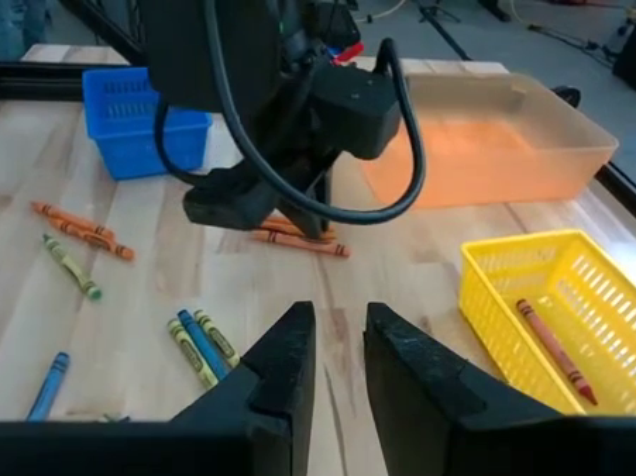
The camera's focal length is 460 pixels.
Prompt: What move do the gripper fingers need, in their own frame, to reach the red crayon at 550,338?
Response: right: 17.5 cm, down: 12.6 cm and forward: 20.3 cm

